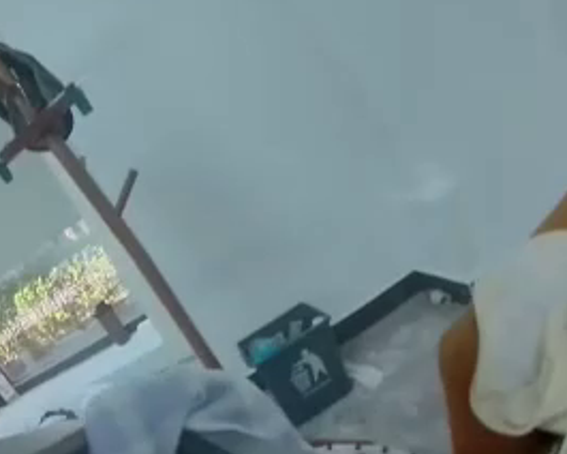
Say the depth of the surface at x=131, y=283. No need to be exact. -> 94 centimetres.
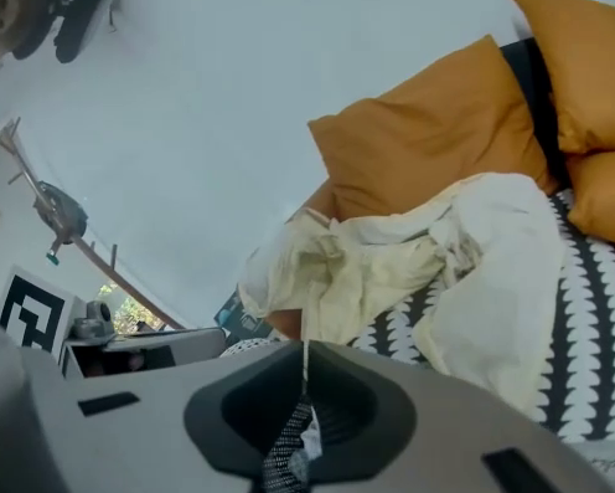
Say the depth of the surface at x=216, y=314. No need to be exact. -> 98 centimetres.
